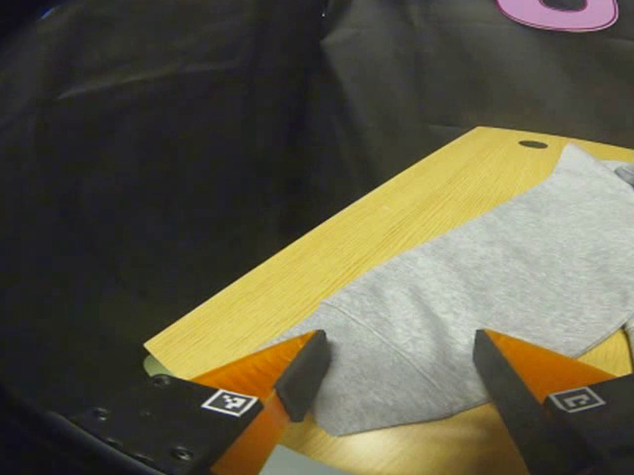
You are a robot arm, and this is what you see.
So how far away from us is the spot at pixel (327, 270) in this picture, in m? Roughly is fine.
0.25 m
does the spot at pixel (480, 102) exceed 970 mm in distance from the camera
no
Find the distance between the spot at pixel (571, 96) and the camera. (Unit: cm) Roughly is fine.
46 cm
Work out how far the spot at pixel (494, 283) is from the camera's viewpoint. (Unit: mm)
186 mm
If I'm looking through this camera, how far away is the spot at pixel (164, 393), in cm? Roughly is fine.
8 cm
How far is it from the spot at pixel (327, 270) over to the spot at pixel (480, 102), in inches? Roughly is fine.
25 in
